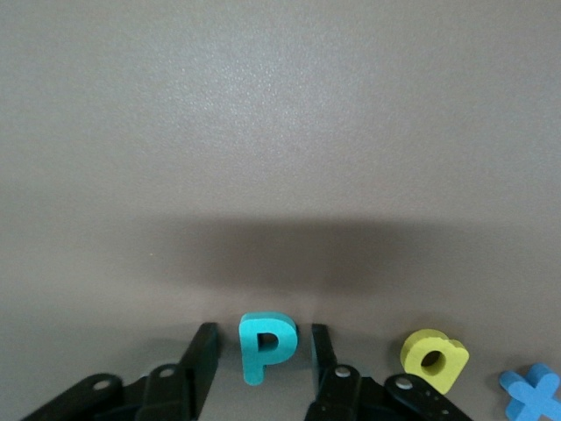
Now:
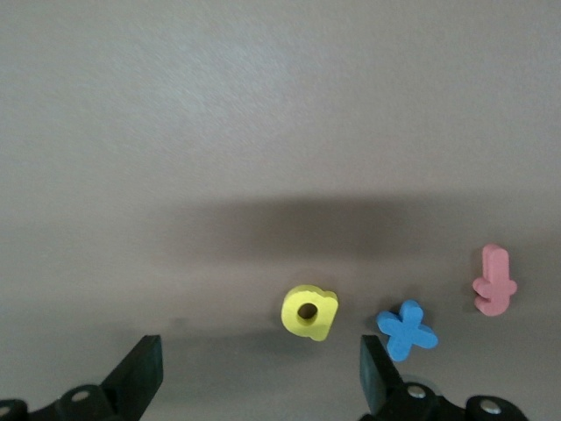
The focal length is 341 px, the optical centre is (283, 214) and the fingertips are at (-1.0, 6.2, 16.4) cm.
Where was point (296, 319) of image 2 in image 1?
[420, 366]
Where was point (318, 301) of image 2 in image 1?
[448, 350]
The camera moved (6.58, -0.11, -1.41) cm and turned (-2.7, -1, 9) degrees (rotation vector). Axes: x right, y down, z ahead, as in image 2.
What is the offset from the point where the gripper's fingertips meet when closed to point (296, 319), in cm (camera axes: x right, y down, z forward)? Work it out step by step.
In image 1: (420, 366)
Lens distortion: small
With the camera's turn undone = (420, 366) rotated by (2.7, 1, -9) degrees = (445, 325)
Parallax in x = 445 - 296 = 149 px
Pixels from centre = 445 - 283 = 162 px
Depth = (focal length × move right - pixels from centre × move ahead) / parallax = (341 × 6.58 - 162 × (-1.41)) / 149 = (2243.78 - (-228.42)) / 149 = 2472.2 / 149 = 16.6 cm
Right of the camera = (x - centre x) × depth / focal length = (296 - 283) × 16.6 / 341 = 0.6 cm
Down from the camera = (y - centre y) × depth / focal length = (319 - 214) × 16.6 / 341 = 5.1 cm
Offset = (right, down, depth) - fingertips = (0.6, 5.1, 16.6) - (-1.0, 6.2, 16.4) = (1.6, -1.1, 0.2) cm
If I closed now, would that point be between the fingertips? maybe
